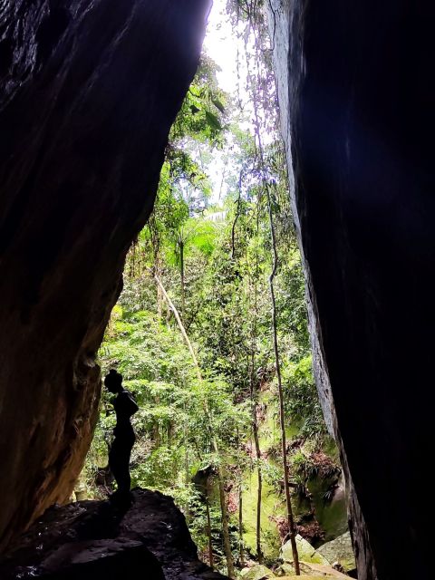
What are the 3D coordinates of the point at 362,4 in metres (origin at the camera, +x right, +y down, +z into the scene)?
(0.81, -1.58, 2.47)

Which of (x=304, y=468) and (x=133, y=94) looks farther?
(x=304, y=468)

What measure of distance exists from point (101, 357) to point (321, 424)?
6.20m

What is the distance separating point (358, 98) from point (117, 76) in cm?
246

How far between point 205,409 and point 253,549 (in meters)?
4.77

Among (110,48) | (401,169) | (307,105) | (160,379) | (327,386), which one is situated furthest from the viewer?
(160,379)

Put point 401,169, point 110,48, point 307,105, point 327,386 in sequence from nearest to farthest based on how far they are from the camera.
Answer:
1. point 401,169
2. point 307,105
3. point 110,48
4. point 327,386

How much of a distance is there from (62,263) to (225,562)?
355 inches

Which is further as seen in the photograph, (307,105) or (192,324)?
(192,324)

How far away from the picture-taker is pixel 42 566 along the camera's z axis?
8.70 feet

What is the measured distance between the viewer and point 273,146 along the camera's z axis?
8375 mm

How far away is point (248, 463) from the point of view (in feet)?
30.7

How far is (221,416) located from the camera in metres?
8.87

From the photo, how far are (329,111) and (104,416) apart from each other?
25.8 ft

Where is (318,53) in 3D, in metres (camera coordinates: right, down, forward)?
(0.66, -1.54, 2.91)

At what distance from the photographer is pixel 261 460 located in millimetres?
9320

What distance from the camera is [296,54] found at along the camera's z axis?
3500 millimetres

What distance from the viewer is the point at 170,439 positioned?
10.2 metres

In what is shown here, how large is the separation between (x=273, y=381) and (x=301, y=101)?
35.0ft

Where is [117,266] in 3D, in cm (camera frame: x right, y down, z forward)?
(-122, -28, 546)

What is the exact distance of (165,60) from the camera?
491cm

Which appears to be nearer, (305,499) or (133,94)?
(133,94)

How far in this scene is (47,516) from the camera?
13.0 feet
